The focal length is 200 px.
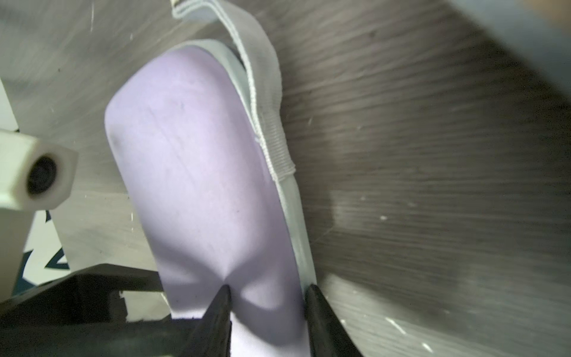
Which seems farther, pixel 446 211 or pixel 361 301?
pixel 361 301

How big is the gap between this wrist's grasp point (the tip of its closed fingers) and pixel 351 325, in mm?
46

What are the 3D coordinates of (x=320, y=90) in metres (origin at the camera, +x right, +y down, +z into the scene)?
(0.019, -0.035, 0.084)

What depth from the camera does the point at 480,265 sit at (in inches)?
2.79

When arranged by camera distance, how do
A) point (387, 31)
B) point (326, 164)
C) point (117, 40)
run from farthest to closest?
point (117, 40) > point (326, 164) > point (387, 31)

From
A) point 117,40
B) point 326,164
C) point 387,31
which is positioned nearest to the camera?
point 387,31

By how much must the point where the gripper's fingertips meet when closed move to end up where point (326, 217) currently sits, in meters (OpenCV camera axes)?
(0.024, -0.033, 0.003)

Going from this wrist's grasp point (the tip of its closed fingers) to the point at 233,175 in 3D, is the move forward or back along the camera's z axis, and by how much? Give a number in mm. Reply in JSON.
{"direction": "back", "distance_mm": 20}

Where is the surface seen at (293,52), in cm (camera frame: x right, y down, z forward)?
(0.8, -5.1, 8.6)

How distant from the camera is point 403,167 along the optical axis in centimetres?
7.6

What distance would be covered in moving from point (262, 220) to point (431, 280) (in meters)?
0.072

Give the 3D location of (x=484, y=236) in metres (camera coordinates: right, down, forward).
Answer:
(0.071, 0.018, 0.068)

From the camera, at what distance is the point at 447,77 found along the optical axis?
64 millimetres

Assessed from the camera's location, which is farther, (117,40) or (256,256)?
(117,40)

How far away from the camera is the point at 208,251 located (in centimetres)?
8.8

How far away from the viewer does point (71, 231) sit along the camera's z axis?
40.4 cm

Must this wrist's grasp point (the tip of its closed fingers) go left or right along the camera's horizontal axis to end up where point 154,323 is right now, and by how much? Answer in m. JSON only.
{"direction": "left", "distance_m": 0.053}

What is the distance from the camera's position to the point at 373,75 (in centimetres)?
7.4

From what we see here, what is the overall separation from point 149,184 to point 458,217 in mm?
124

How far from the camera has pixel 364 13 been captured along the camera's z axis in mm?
71

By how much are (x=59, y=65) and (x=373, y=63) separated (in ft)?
1.071

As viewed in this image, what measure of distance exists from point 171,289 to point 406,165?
4.91 inches

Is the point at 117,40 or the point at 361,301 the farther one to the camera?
the point at 117,40

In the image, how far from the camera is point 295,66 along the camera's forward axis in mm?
87

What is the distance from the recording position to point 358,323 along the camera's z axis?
0.103 meters

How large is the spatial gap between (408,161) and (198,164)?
0.080 metres
